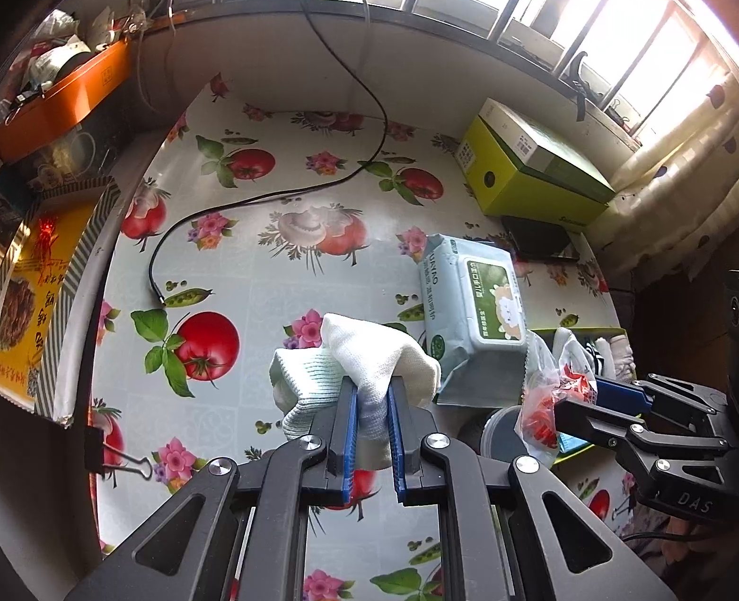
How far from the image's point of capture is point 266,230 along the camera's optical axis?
0.306 meters

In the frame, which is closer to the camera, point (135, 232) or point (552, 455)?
point (552, 455)

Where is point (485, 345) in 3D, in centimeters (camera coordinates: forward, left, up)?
(23.0, -9.8, -3.8)

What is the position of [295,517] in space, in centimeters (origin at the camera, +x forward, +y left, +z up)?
(5.1, 1.7, -4.9)

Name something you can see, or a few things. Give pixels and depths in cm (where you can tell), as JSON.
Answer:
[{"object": "black cable", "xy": [258, 199]}, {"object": "folded white sock", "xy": [365, 363], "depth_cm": 11.0}]

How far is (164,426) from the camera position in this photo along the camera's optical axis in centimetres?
19.9

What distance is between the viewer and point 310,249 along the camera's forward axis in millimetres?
308

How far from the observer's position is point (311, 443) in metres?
0.077

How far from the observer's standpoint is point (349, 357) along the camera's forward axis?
11.5 cm

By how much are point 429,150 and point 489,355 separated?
37.6 cm

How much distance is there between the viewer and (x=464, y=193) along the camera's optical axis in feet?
1.365

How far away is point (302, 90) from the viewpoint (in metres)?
0.375

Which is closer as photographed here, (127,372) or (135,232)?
(127,372)

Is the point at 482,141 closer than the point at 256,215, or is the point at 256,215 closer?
the point at 256,215

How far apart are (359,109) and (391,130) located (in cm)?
6.8

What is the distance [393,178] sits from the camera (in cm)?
39.1

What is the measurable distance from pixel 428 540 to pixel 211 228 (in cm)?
40.4

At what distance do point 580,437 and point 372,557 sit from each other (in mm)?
214
